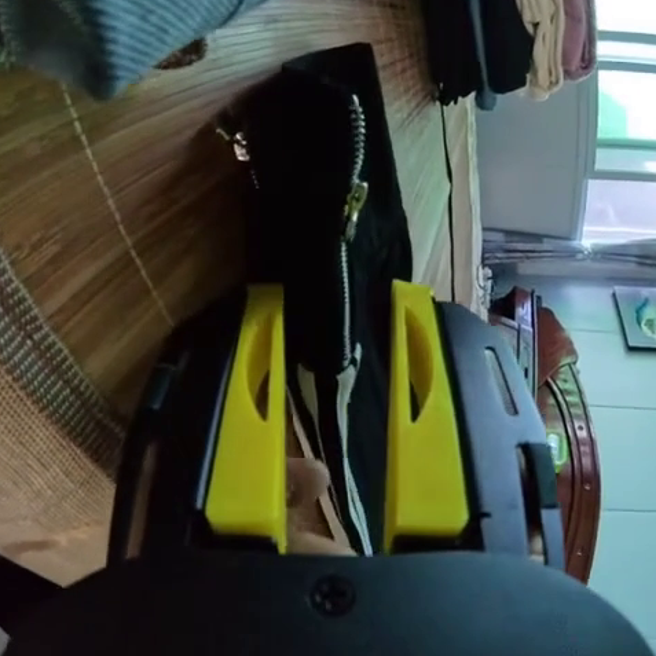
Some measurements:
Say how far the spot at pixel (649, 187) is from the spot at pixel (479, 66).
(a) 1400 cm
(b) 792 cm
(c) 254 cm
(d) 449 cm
(c) 254 cm

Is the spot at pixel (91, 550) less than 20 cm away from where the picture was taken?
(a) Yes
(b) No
(a) Yes

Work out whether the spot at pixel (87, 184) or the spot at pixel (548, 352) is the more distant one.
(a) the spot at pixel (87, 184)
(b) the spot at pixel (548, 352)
(b) the spot at pixel (548, 352)

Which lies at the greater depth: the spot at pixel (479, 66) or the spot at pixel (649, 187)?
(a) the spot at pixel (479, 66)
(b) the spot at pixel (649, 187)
(b) the spot at pixel (649, 187)

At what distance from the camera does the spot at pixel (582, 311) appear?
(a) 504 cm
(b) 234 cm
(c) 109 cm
(b) 234 cm

